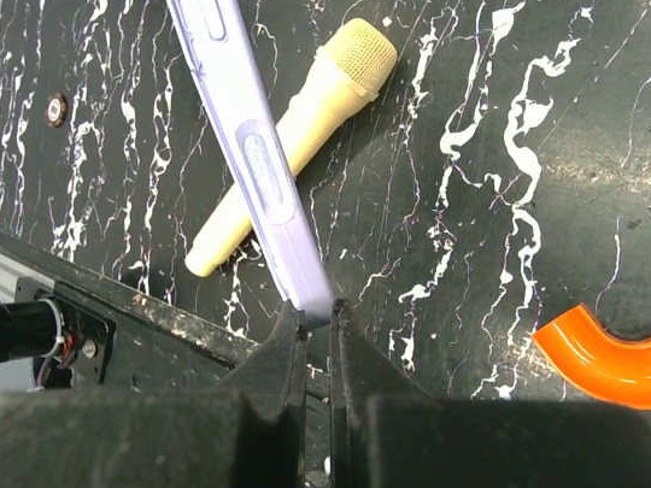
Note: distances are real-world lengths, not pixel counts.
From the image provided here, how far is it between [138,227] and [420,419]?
18.93 inches

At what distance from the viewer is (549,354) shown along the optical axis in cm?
25.8

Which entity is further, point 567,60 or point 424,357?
point 424,357

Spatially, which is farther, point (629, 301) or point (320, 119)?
point (320, 119)

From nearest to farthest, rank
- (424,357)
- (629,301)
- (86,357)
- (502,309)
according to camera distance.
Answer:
(629,301)
(502,309)
(424,357)
(86,357)

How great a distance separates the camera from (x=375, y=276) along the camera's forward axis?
330 millimetres

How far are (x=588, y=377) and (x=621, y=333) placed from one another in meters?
0.031

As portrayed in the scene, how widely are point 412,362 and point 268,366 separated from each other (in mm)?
241

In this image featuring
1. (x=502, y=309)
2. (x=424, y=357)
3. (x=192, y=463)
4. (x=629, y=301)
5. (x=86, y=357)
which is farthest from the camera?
(x=86, y=357)

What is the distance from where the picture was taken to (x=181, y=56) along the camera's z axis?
44.3 centimetres

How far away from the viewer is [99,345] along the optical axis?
496mm

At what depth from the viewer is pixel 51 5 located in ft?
1.871

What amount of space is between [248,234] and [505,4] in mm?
245

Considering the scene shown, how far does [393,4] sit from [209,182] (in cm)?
20.8

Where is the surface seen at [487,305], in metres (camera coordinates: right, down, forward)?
(0.100, 0.038, 0.289)

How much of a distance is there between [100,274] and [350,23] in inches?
14.59

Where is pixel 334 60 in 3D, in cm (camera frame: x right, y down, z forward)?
(0.6, -11.4, 29.6)

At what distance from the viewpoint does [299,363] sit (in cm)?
9.4

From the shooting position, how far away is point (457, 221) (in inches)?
11.82

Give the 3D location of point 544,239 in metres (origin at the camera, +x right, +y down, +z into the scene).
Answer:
(0.127, -0.003, 0.273)

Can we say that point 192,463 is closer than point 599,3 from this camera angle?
Yes

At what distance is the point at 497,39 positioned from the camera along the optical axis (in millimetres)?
290

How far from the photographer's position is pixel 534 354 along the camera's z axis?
274 mm
